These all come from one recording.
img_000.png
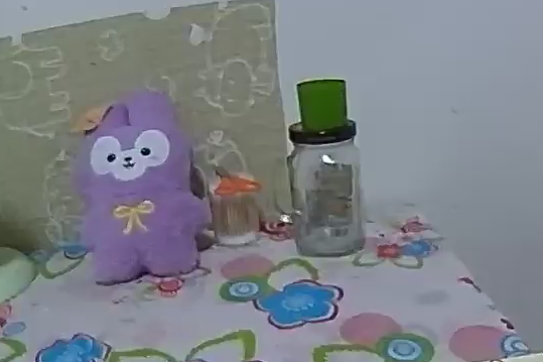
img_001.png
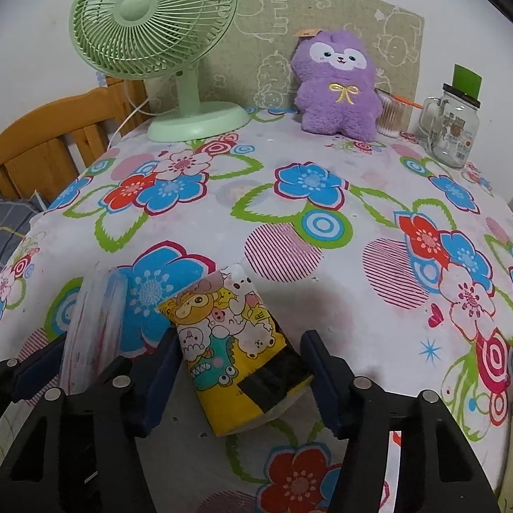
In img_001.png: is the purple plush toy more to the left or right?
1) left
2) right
2
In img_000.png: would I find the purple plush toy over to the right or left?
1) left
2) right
1
